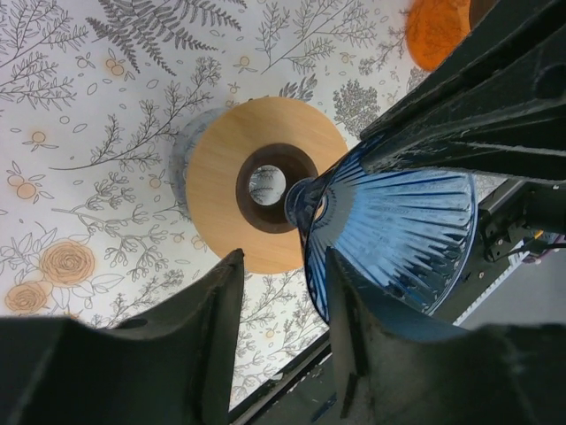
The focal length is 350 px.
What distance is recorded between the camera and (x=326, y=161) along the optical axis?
24.5 centimetres

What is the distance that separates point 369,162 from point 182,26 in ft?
0.749

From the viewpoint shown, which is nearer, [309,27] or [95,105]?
[95,105]

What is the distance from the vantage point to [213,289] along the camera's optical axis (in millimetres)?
99

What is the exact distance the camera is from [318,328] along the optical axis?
408 millimetres

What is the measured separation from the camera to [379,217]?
0.183m

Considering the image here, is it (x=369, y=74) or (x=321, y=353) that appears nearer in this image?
(x=369, y=74)

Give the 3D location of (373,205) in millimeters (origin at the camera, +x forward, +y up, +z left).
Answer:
(183, 4, -45)

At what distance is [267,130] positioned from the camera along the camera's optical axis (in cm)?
22.3

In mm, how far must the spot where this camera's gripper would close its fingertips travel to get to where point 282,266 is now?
98

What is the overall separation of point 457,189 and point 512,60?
0.243ft

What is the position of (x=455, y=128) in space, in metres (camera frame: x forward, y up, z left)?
(0.114, 0.028, -0.055)

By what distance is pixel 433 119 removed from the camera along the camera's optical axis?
119 mm

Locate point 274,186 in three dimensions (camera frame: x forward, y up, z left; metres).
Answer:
(0.347, 0.027, 0.014)

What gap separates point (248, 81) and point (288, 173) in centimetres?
11.8

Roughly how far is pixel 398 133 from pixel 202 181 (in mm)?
124

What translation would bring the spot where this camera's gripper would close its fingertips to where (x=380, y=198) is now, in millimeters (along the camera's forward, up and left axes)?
(31, 27, -50)

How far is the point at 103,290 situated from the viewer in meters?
0.301

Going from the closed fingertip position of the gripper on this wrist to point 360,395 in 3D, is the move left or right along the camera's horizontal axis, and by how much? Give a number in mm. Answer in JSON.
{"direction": "right", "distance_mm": 18}

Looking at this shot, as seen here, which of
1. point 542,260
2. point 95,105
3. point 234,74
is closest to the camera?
point 95,105

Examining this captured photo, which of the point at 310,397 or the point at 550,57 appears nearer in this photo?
the point at 550,57

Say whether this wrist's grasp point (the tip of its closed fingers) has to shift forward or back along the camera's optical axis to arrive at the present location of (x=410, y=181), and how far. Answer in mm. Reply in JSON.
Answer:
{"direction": "forward", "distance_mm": 22}

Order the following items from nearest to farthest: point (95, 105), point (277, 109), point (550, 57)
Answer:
point (550, 57), point (277, 109), point (95, 105)

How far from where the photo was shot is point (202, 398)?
7.3 cm

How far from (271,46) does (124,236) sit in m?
0.217

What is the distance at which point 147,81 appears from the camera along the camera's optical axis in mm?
283

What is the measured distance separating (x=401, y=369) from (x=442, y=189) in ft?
0.437
